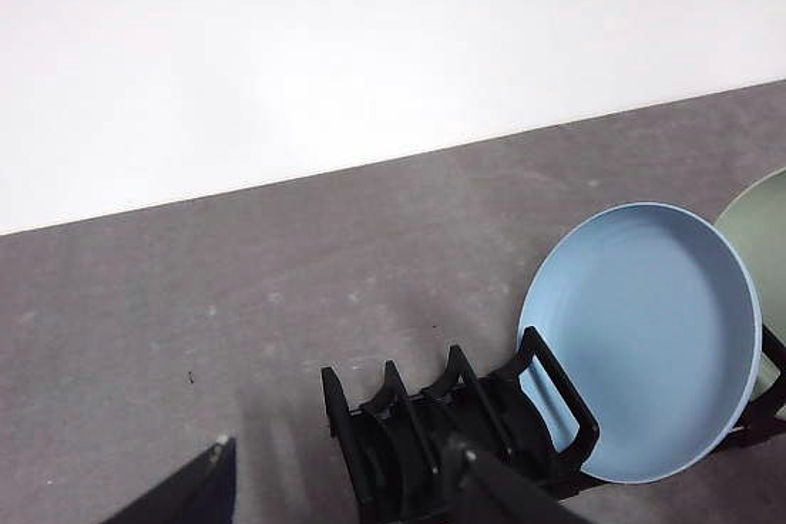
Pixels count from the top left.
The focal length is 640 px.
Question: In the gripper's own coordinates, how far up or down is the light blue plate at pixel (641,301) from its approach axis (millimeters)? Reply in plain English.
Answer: The up/down offset of the light blue plate at pixel (641,301) from the tool axis, in the end effector's frame, is 82 millimetres down.

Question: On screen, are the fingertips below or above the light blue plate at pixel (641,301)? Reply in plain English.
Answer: In the 2D image, the fingertips are below the light blue plate at pixel (641,301).

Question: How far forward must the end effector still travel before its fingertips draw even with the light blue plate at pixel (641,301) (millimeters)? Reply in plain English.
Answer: The forward distance from the fingertips along the approach axis to the light blue plate is 362 millimetres.

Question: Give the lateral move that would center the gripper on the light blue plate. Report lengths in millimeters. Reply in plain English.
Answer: The horizontal offset in the image from the tool tip to the light blue plate is 225 millimetres to the right.

